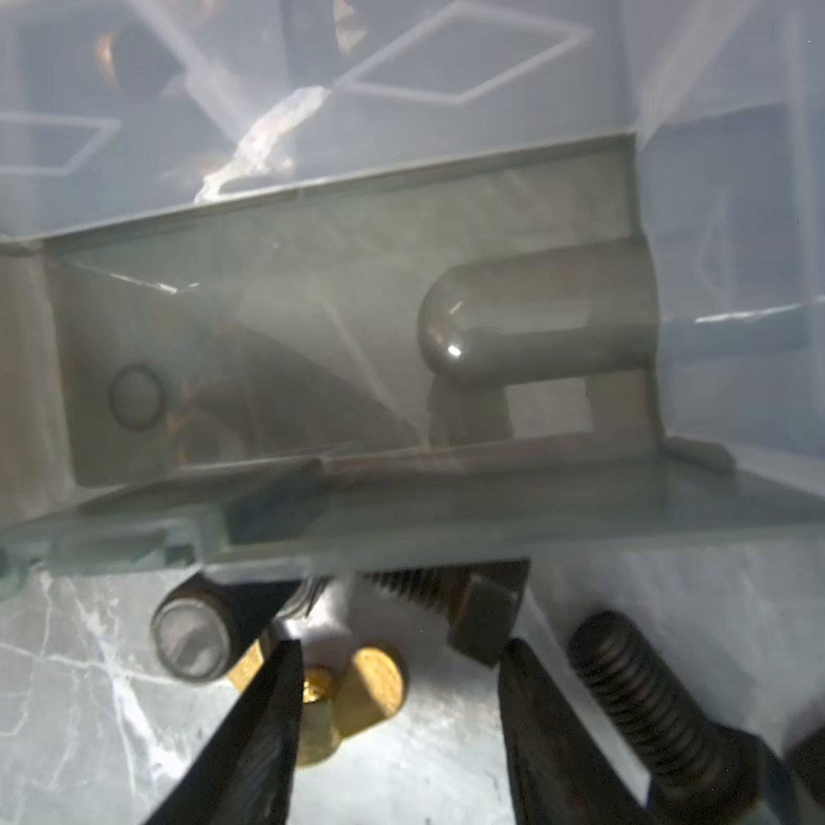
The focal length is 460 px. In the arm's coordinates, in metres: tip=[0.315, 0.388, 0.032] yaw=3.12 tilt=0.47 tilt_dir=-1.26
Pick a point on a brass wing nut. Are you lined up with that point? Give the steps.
Brass wing nut: at (372, 689)
Spot straight below the gripper: (406, 628)
Error right in the image ≈ -0.008 m
Error up in the image ≈ -0.012 m
Image right, in the arm's axes = (cos(yaw), sin(yaw)) = (cos(3.12), sin(3.12)) = (-1.000, 0.022)
Image up, in the arm's axes = (-sin(yaw), cos(yaw)) = (-0.022, -1.000)
Move = error right * image right + error up * image up = -0.008 * (-1.000, 0.022) + (-0.012) * (-0.022, -1.000) = (0.008, 0.012) m
New position = tip + move = (0.315, 0.388) + (0.008, 0.012) = (0.323, 0.400) m
Length of the move = sqrt(0.008^2 + 0.012^2) = 0.014 m
Lined up (within 0.02 m)? 0.014 < 0.02, so yes
